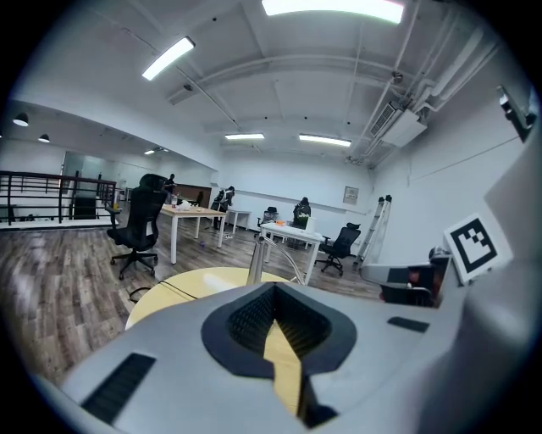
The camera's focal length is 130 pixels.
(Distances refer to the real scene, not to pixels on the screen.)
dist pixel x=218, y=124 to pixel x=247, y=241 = 3.90 m
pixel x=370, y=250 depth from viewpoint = 2.63 m
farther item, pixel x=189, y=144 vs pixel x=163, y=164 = Pixel x=163, y=164
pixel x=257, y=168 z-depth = 4.61 m
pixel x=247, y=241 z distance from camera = 3.46 m
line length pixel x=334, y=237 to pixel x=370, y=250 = 1.36 m
